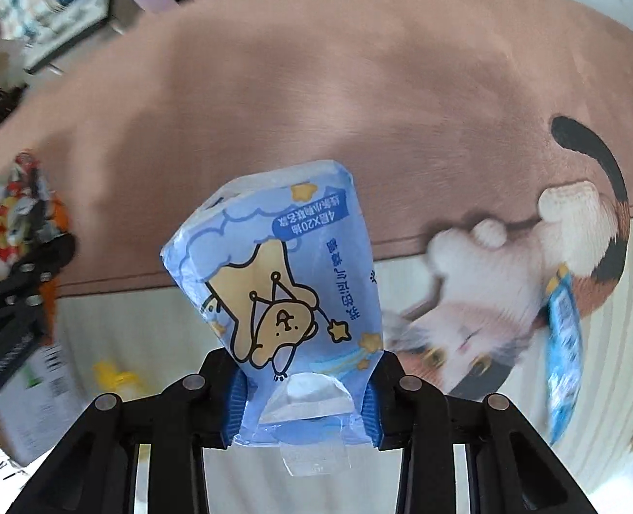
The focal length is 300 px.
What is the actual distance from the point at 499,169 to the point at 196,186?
0.198m

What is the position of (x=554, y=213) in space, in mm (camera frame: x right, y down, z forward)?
(170, -29, 163)

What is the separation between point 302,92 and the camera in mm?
168

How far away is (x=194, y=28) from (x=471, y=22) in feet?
0.698

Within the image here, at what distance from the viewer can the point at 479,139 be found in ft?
0.534

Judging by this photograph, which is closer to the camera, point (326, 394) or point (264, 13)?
point (326, 394)

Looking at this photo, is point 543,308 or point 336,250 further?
point 543,308

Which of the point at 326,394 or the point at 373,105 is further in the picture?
the point at 373,105

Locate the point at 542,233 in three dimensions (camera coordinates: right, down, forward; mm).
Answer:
(157, -15, 165)

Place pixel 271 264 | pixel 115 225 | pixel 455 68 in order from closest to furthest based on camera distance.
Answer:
pixel 271 264 → pixel 455 68 → pixel 115 225

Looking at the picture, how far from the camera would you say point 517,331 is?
6.81 inches

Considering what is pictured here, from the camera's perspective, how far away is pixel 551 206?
0.162 metres

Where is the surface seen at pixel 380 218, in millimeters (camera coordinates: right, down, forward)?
(38, -23, 173)

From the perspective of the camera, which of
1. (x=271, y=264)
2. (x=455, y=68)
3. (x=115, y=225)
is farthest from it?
(x=115, y=225)

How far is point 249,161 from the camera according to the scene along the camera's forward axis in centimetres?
17.5

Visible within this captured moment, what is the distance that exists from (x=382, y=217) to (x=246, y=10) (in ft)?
0.601

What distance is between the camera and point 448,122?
0.536 feet

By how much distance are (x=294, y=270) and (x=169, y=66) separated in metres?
0.201

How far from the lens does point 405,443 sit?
6.5 cm

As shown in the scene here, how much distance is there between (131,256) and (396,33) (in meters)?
0.246

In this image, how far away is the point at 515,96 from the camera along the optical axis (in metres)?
0.156

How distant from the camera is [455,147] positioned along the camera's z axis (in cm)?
16.5

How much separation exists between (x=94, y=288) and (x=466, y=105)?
0.307m
